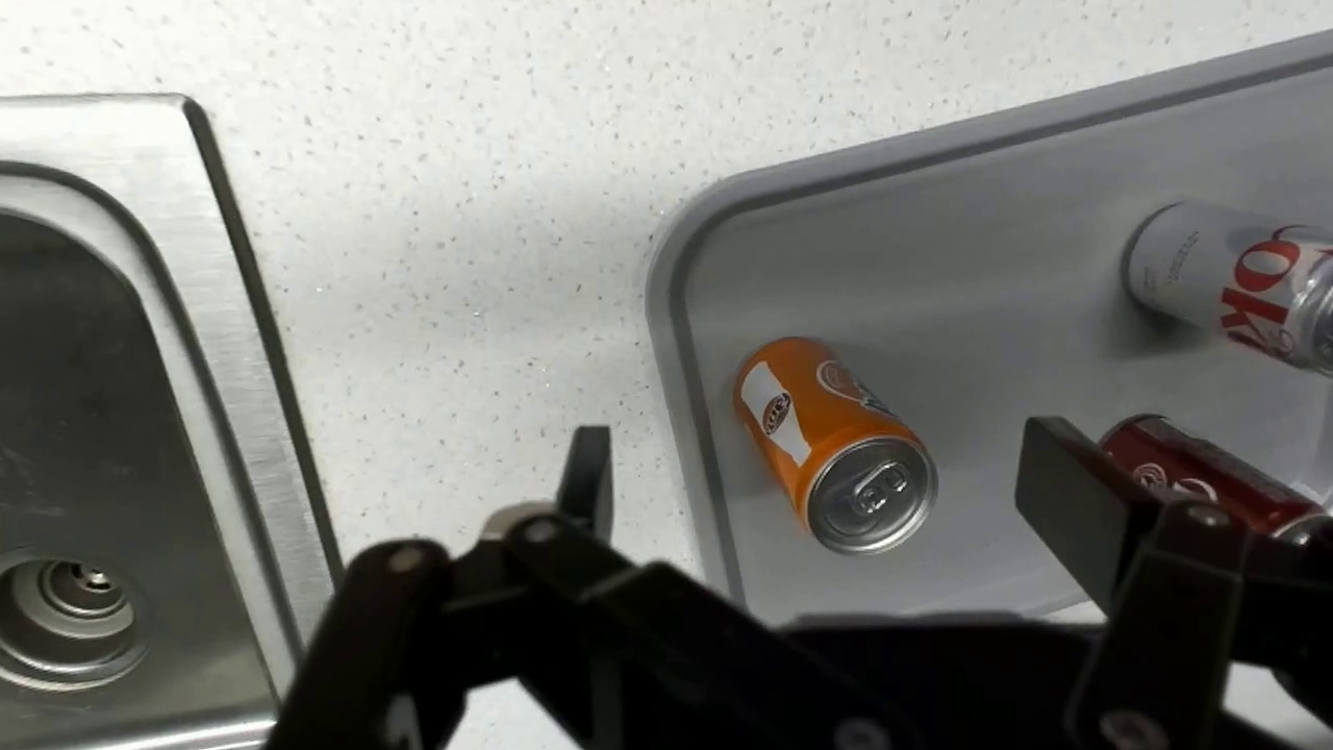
<question>what is distance of the dark red can located at (1199, 469) to the camera
[metres] Round it. Number only.</question>
<answer>0.39</answer>
<question>What's the minimum gripper opening that fits around the orange can located at (822, 448)? [metres] Round it. Number only.</question>
<answer>0.05</answer>
<question>How far does the camera sit from the orange can located at (822, 448)? [metres] Round it. Number only.</question>
<answer>0.29</answer>
